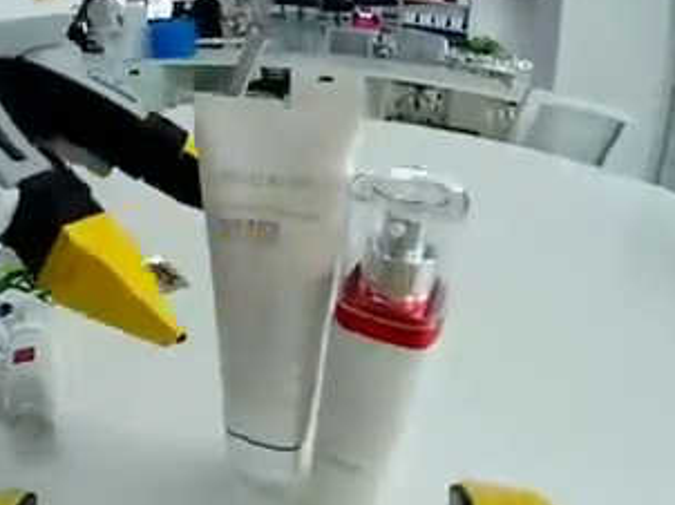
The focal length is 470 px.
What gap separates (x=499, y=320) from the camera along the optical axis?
0.390 metres

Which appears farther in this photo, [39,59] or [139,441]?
[139,441]

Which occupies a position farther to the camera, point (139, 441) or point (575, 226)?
point (575, 226)

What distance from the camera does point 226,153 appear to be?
15.9cm

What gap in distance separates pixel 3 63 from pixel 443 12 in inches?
238.09

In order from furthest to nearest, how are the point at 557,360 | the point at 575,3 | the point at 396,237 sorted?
the point at 575,3
the point at 557,360
the point at 396,237

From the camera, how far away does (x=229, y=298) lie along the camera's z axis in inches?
7.12

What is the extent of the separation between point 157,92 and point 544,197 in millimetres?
2414

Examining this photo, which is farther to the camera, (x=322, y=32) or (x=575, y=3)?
(x=322, y=32)

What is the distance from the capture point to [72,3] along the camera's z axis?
0.152 meters

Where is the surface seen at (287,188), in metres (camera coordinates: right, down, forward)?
(-0.017, -0.022, 0.160)

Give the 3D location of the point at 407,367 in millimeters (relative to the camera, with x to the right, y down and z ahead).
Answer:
(25, 39, 157)

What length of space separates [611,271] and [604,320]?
0.436ft

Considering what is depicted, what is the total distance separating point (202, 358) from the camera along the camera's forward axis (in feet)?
1.011

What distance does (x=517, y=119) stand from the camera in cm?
106.4

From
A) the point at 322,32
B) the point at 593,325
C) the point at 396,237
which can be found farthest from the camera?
the point at 322,32

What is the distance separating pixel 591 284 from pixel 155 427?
45.6cm

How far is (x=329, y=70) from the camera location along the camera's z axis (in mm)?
2355

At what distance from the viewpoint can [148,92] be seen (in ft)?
8.254

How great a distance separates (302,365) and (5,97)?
167mm

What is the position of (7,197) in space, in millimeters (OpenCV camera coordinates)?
(-90, -17, 107)

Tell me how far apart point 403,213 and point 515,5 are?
245.45 inches

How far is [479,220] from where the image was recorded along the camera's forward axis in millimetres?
593
